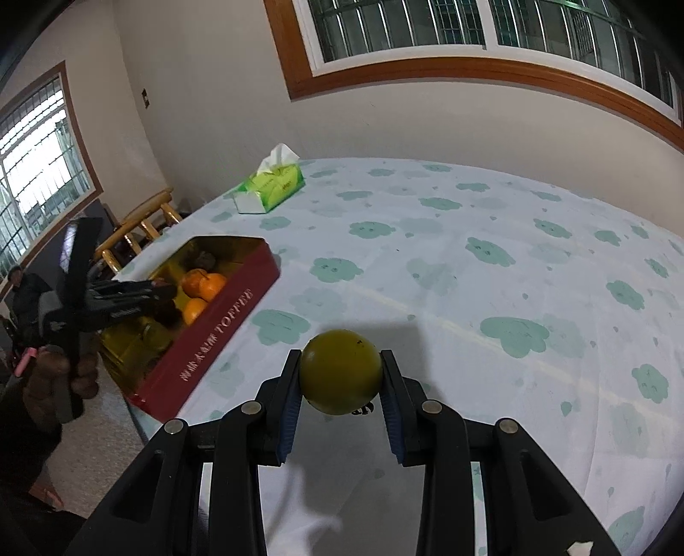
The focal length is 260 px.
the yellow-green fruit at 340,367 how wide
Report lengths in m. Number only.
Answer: 0.032
